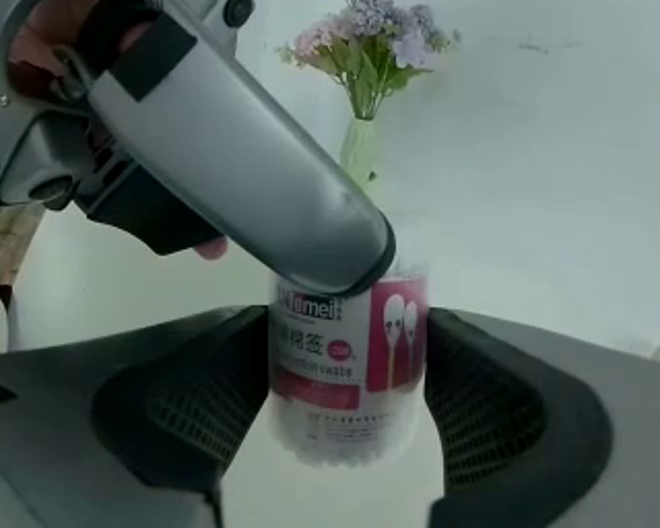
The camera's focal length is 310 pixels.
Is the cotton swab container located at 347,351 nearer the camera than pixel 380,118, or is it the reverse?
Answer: The cotton swab container located at 347,351.
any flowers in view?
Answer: yes, a bunch in a vase
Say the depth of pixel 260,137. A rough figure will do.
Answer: 6 centimeters.
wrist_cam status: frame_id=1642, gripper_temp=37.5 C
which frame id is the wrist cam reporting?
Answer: 1642
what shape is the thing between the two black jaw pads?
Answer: It's roughly cylindrical, like a short round tub.
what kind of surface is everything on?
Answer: a plain, pale surface
